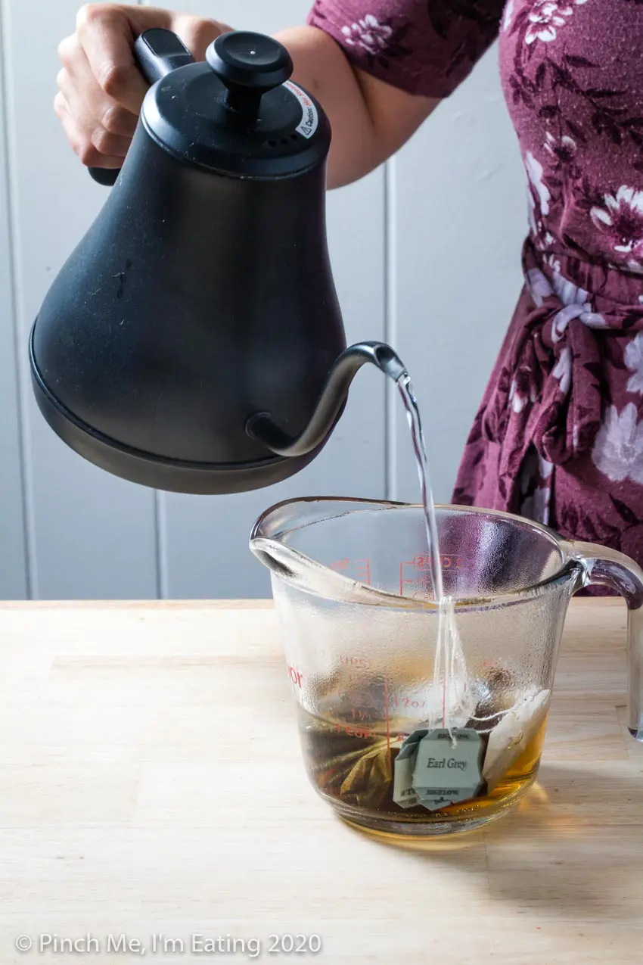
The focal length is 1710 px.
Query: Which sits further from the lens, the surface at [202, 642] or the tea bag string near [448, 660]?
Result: Farther: the surface at [202, 642]
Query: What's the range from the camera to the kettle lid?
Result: Maybe 70.2 centimeters.
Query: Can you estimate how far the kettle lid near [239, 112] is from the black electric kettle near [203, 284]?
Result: Roughly 7.2 centimeters.
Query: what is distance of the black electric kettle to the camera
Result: 71.6 centimeters.
